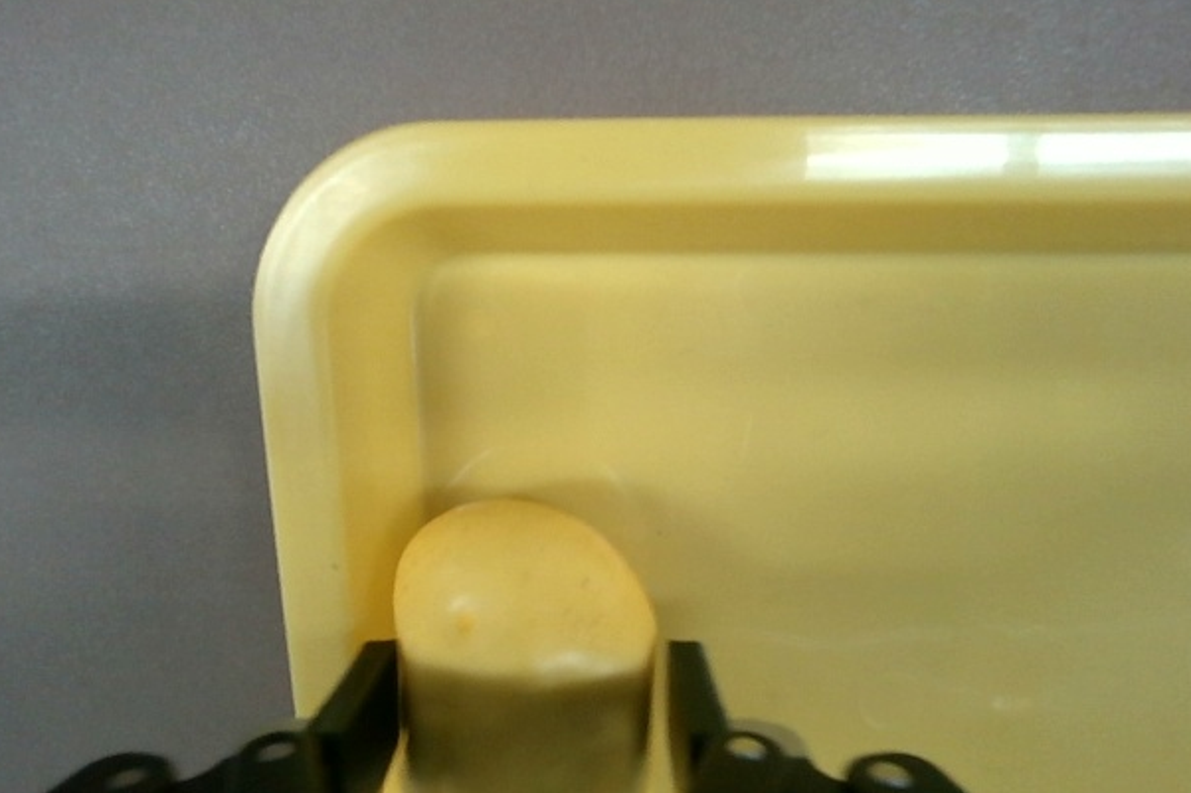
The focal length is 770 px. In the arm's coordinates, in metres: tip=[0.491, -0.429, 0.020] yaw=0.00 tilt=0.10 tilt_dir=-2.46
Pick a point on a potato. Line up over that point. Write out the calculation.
Potato: at (529, 604)
Spot straight below the gripper: (533, 713)
Offset right in the image ≈ 0.002 m
Offset up in the image ≈ 0.028 m
Image right, in the arm's axes = (cos(yaw), sin(yaw)) = (cos(0.00), sin(0.00)) = (1.000, 0.000)
Image up, in the arm's axes = (-sin(yaw), cos(yaw)) = (0.000, 1.000)
Move = offset right × image right + offset up × image up = 0.002 × (1.000, 0.000) + 0.028 × (0.000, 1.000) = (0.002, 0.028) m
New position = tip + move = (0.491, -0.429) + (0.002, 0.028) = (0.493, -0.401) m
Distance to move = √(0.002² + 0.028²) = 0.028 m
Lined up to begin with (within 0.02 m)? 0.028 ≥ 0.02, so no
